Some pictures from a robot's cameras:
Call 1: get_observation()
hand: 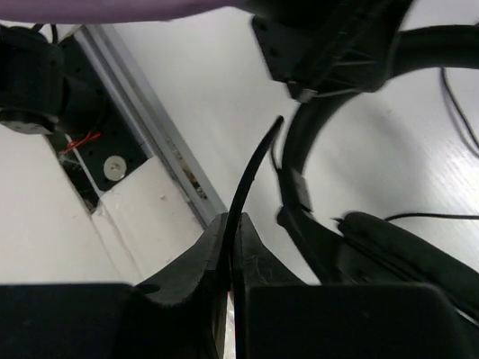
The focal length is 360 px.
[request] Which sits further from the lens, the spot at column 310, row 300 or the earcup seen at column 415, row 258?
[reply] the earcup seen at column 415, row 258
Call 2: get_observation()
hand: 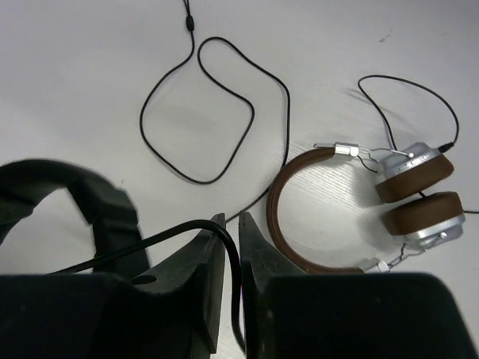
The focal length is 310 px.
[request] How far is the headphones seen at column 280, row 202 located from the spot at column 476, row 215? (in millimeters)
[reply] about 240 millimeters
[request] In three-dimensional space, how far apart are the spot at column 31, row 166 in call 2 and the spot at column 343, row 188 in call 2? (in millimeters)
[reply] about 320 millimeters
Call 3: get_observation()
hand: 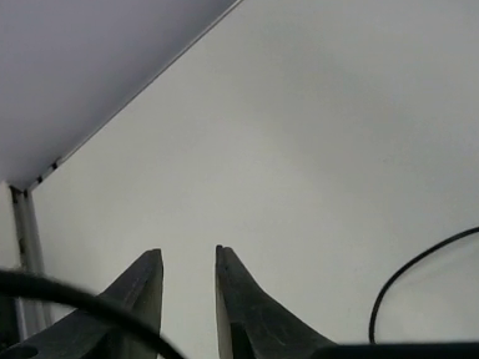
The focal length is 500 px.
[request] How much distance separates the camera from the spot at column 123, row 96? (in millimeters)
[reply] about 693 millimeters
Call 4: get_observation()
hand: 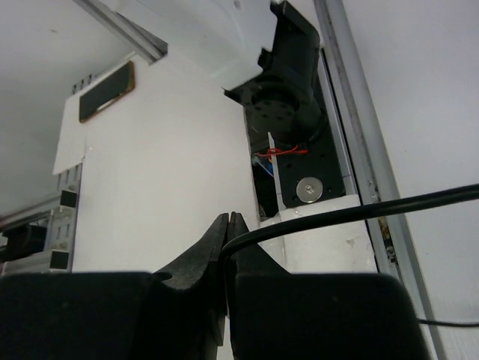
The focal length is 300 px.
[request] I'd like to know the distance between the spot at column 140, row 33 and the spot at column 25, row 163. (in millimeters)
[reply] about 814 millimeters
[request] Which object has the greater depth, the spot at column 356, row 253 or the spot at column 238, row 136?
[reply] the spot at column 238, row 136
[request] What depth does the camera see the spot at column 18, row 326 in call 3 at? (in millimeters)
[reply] about 502 millimeters
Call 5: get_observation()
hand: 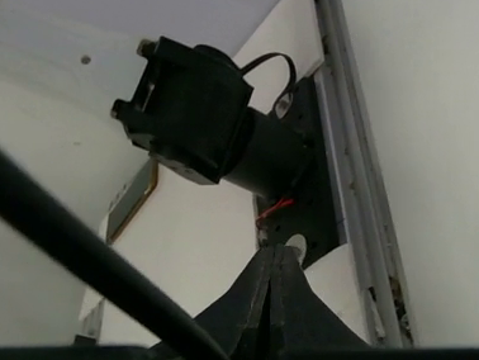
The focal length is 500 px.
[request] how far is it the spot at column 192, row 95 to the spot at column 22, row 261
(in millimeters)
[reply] about 934 millimeters
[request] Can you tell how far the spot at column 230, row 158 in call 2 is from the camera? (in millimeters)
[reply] about 386 millimeters
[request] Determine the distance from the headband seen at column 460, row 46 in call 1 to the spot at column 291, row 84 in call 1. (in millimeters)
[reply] about 105 millimeters
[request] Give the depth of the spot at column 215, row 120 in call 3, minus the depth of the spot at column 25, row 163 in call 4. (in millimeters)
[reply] -534 millimeters
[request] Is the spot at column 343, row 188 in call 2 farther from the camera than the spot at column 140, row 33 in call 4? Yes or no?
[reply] no
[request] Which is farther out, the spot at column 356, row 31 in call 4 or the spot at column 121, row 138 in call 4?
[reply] the spot at column 121, row 138 in call 4
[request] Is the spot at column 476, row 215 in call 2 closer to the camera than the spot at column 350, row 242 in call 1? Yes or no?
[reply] no
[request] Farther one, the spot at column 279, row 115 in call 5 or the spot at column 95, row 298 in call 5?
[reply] the spot at column 95, row 298 in call 5
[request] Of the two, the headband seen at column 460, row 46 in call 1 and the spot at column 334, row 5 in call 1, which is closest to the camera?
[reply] the spot at column 334, row 5 in call 1
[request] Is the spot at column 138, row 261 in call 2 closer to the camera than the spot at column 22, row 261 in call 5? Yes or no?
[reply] yes
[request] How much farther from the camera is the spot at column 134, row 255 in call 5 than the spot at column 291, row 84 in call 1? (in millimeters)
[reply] 567 millimeters
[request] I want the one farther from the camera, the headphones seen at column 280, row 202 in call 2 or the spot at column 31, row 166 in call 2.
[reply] the headphones seen at column 280, row 202 in call 2
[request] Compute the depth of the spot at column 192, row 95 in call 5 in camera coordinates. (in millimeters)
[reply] about 345 millimeters
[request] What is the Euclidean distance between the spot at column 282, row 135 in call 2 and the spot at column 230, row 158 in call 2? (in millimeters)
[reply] about 70 millimeters
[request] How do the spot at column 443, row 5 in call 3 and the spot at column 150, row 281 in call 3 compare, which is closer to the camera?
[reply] the spot at column 150, row 281 in call 3
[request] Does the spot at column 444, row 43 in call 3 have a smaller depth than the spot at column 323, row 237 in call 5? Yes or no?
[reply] no
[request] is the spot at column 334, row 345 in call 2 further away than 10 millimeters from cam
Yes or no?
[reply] yes
